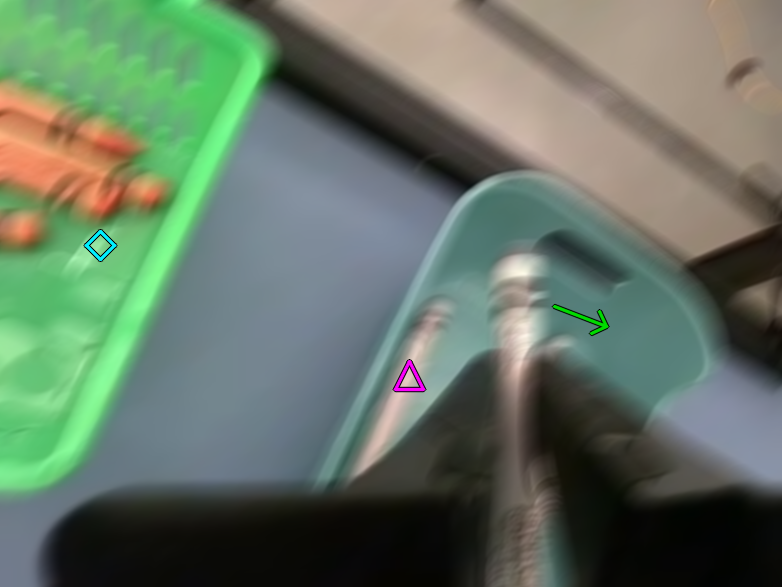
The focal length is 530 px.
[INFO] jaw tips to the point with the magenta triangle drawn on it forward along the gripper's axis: 1.6 centimeters.
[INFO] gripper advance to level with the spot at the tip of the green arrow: 8.5 centimeters.
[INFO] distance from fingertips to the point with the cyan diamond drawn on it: 12.9 centimeters.
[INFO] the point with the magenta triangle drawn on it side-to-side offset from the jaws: Left 2.6 centimeters.
